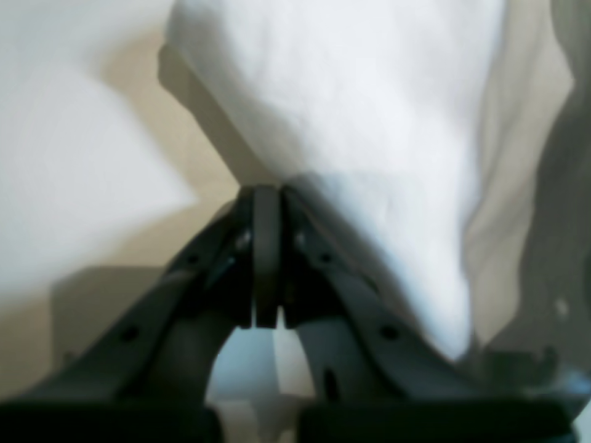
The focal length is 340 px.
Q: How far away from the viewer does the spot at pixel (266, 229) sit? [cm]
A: 10.2cm
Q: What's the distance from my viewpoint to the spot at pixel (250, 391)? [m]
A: 0.151m
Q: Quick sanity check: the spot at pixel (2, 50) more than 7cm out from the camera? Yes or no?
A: yes
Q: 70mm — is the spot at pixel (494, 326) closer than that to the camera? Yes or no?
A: no
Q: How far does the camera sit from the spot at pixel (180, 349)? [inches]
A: 2.7in
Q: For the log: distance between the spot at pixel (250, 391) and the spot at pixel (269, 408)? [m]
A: 0.013m
